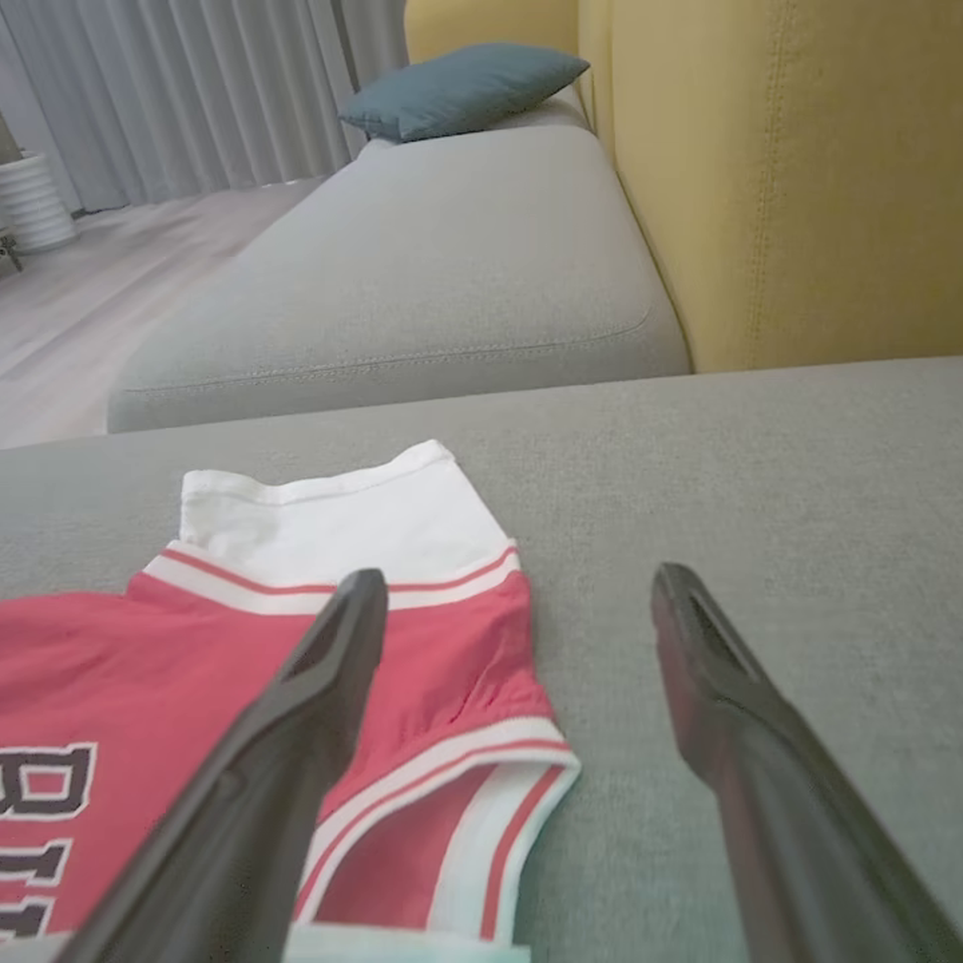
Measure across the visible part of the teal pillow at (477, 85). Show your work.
True size: about 51.8 cm
Endpoints: (357, 126), (570, 55)
Size in pixels = sqrt((570 - 357)^2 + (126 - 55)^2) = 225 px
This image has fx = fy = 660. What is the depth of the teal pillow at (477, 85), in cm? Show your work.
Depth = focal length * true size / size in pixels = 660 * 51.8 / 225 = 151.9 cm
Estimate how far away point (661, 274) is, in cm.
70.4
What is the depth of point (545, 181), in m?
0.93
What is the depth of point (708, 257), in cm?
52.8
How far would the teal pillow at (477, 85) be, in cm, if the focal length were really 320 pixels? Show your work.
Depth = focal length * true size / size in pixels = 320 * 51.8 / 225 = 73.7 cm
